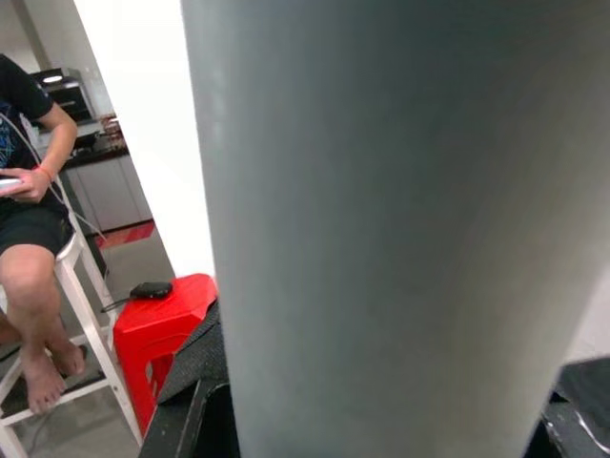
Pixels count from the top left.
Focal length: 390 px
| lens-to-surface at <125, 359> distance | 1022 mm |
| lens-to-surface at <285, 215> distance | 51 mm |
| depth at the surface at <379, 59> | 45 mm |
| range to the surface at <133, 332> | 1002 mm |
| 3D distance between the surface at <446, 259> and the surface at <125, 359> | 1148 mm |
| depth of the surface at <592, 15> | 41 mm |
